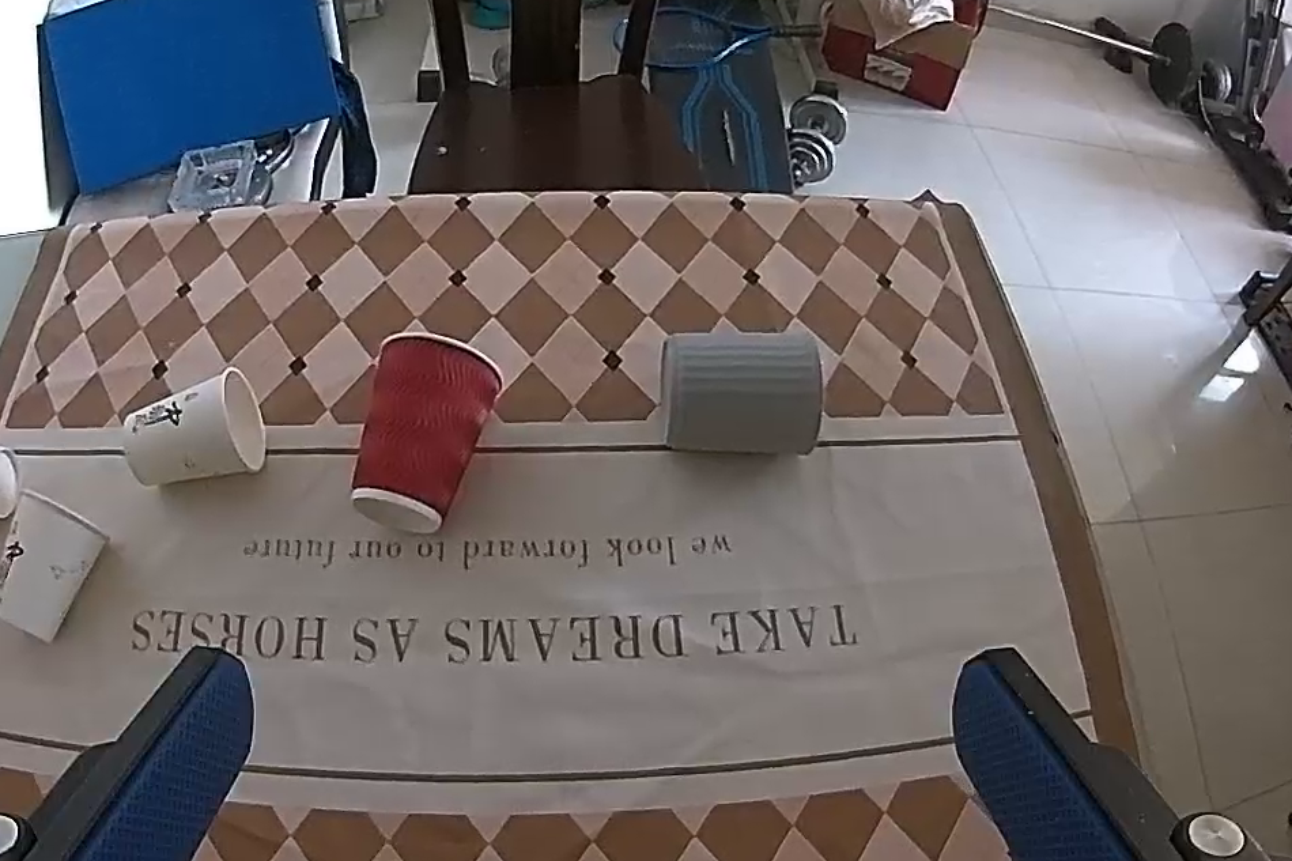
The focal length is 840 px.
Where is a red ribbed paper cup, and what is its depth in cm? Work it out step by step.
Pixel: (431, 395)
Edge pixels: (378, 519), (453, 340)
Apparent size = √((453 - 378)² + (519 - 340)²) = 194 px
Real size ≈ 12.5 cm
Distance from the camera = focal length · real size / apparent size = 840 · 12.5 / 194 = 54.1 cm
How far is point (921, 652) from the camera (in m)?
0.527
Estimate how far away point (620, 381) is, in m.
0.634
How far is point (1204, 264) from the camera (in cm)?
185.4
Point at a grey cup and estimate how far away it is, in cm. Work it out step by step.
Pixel: (733, 389)
Edge pixels: (663, 393), (822, 393)
Apparent size = 822 - 663 = 159 px
Real size ≈ 10.6 cm
Distance from the camera = focal length · real size / apparent size = 840 · 10.6 / 159 = 56.0 cm
